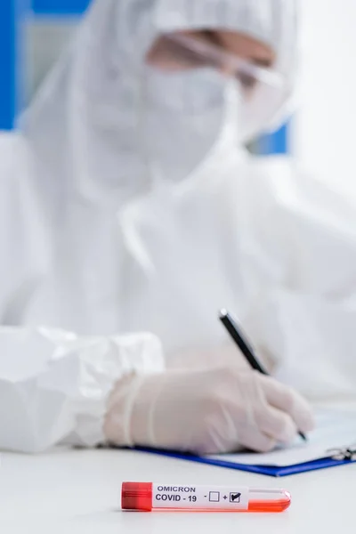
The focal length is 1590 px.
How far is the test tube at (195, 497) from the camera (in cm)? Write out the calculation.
Endpoints: (120, 496), (290, 498)
Actual size ≈ 9.0 cm
Size in pixels = √((290 − 120)² + (498 − 496)²) = 170 px
Depth = focal length × actual size / size in pixels = 1590 × 9.0 / 170 = 84.2 cm
